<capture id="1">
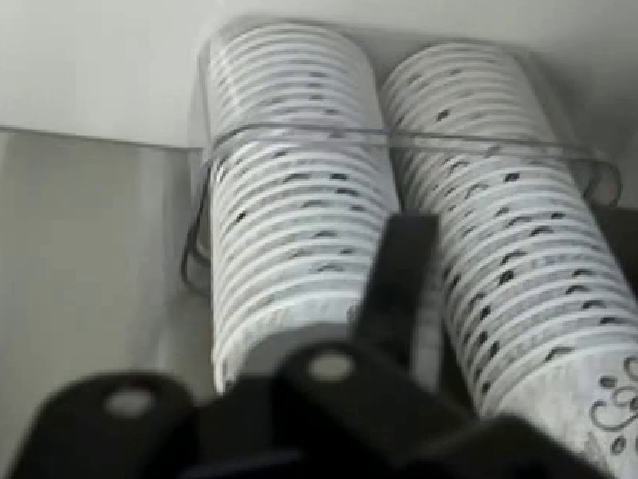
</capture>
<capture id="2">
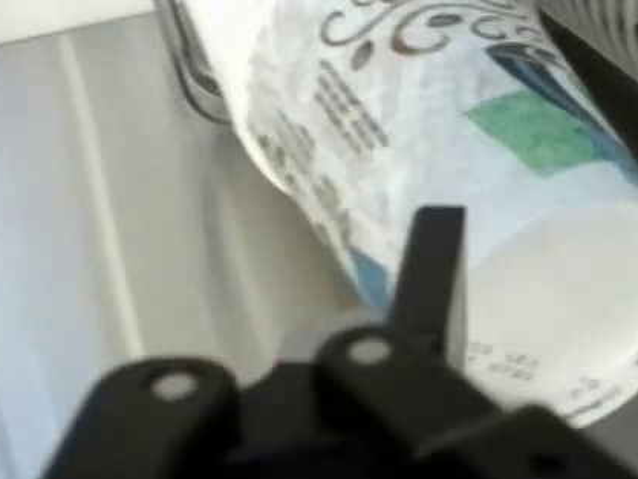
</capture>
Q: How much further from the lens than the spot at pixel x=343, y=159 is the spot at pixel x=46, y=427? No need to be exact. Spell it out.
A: sixty-eight millimetres
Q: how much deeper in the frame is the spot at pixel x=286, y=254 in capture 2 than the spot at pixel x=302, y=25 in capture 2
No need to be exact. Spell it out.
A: eighty-five millimetres
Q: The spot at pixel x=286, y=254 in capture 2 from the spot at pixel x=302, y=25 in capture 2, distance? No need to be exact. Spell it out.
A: one hundred one millimetres
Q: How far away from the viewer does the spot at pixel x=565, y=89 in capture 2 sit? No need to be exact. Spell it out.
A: two hundred thirty-eight millimetres
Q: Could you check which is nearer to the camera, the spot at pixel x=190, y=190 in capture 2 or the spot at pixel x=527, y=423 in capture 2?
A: the spot at pixel x=527, y=423 in capture 2
